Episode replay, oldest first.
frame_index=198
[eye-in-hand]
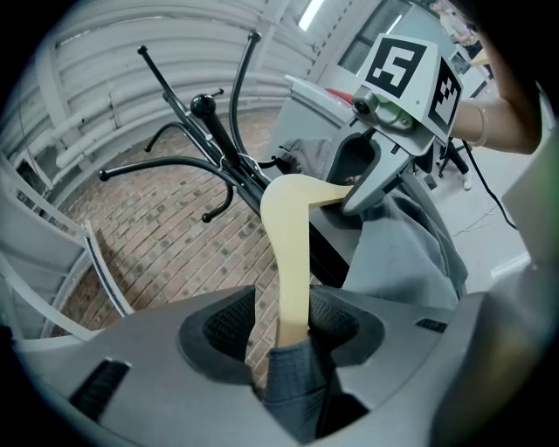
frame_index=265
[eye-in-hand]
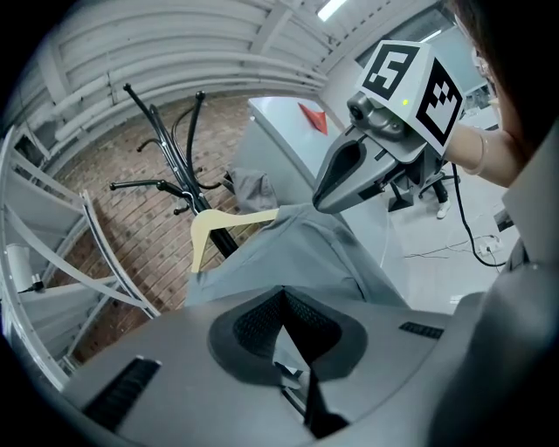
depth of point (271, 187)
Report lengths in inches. The camera is separated from point (271, 187) by 14.6 inches.
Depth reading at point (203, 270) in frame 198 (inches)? The distance from the camera to point (203, 270) in frame 198 is 20.4 inches.
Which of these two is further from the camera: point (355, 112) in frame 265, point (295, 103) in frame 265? Between point (295, 103) in frame 265 and point (355, 112) in frame 265, the one that lies farther from the camera is point (295, 103) in frame 265.
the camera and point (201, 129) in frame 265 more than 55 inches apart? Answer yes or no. No
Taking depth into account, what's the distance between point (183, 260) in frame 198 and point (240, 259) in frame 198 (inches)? As the crow flies, point (183, 260) in frame 198 to point (240, 259) in frame 198 is 10.4 inches.
